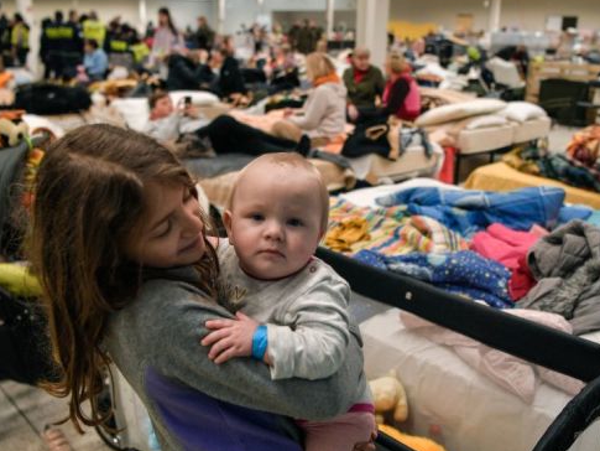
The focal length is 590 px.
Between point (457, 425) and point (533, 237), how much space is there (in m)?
1.33

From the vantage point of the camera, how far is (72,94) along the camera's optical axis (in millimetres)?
5668

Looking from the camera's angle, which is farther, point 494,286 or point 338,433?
point 494,286

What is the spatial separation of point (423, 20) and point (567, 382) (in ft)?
69.2

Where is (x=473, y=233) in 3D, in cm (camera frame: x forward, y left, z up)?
(302, -89, -4)

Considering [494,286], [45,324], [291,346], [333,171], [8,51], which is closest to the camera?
[291,346]

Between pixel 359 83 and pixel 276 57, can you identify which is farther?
pixel 276 57

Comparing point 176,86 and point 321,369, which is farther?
point 176,86

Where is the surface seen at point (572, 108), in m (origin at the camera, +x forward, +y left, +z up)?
(9.55, -4.38, 1.88)

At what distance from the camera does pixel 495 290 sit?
2327 mm

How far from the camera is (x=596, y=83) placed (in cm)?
943

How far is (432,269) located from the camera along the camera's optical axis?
236cm

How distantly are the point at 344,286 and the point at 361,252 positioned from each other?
1.56 meters

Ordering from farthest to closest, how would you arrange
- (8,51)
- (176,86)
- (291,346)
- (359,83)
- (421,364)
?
(8,51) > (176,86) > (359,83) > (421,364) > (291,346)

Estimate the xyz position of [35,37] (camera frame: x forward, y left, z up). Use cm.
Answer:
(1075, 473, 335)

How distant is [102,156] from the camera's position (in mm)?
837

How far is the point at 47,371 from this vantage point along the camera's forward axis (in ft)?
7.29

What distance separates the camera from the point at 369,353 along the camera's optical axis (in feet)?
6.59

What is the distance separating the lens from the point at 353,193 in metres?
3.68

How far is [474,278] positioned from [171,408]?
1691mm

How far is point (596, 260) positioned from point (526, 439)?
957 mm

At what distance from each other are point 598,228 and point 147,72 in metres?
9.35

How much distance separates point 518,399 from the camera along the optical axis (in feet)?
5.33
